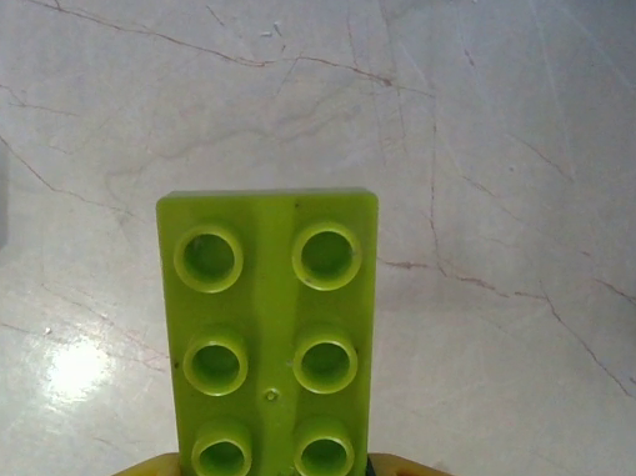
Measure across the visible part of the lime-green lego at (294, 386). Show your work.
Real size ≈ 3.1 cm
Endpoints: (174, 386), (369, 386)
Size in pixels = 369 - 174 = 195 px
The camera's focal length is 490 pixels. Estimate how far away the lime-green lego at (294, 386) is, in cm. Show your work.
Depth = focal length · real size / size in pixels = 490 · 3.1 / 195 = 7.8 cm
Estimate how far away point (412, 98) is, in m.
0.141
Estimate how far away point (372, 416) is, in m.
0.166
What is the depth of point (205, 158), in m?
0.147
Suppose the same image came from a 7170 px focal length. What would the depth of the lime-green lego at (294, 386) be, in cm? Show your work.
Depth = focal length · real size / size in pixels = 7170 · 3.1 / 195 = 114.0 cm
